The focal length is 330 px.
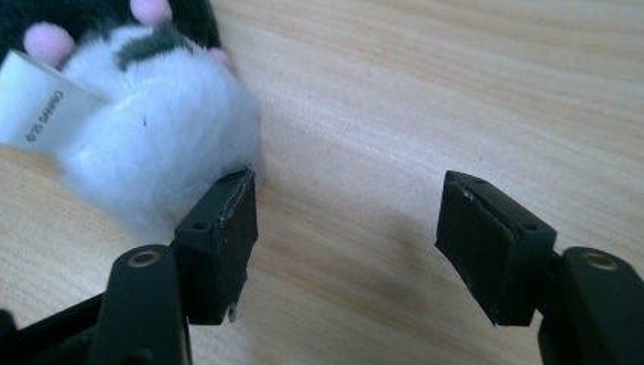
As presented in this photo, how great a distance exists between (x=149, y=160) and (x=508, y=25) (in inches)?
5.94

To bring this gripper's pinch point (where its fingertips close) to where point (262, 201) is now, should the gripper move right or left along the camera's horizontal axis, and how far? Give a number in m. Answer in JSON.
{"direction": "left", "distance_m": 0.030}

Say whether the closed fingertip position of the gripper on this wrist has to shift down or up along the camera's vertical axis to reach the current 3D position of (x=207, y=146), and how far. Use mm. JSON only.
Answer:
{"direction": "up", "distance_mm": 17}

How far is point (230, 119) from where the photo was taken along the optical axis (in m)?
0.083

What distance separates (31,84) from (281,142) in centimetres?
7.6

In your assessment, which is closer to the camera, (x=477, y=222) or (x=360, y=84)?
(x=477, y=222)

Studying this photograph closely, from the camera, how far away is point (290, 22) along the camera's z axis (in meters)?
0.141

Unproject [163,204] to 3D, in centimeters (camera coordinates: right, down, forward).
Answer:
(-3.9, 0.5, 8.2)

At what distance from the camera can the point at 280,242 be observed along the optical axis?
0.116 meters

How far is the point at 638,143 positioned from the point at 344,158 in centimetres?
11.4

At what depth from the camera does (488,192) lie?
0.084 metres

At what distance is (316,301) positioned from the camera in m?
0.111

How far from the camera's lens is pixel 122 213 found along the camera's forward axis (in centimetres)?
8.1

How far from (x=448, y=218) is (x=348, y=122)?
2.16 inches

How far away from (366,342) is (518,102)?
109 millimetres

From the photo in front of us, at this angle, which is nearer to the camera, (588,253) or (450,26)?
(588,253)

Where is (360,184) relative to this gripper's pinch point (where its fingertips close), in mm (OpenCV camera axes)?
(6, -8, 10)

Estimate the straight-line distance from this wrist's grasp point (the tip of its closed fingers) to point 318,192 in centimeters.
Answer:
1.4

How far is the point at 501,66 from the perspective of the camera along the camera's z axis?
13.6 centimetres

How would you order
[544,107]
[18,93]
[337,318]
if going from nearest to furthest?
[18,93] < [337,318] < [544,107]

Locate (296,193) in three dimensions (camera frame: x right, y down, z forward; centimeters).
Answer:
(-0.9, 0.4, 12.1)

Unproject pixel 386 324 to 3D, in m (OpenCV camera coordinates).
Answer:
(0.022, 0.047, 0.109)

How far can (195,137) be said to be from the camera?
77 millimetres

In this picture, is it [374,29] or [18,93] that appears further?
[374,29]

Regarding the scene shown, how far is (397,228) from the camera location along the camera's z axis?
0.386ft

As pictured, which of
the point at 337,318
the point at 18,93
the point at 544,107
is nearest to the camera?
the point at 18,93

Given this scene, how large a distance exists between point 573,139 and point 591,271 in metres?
0.087
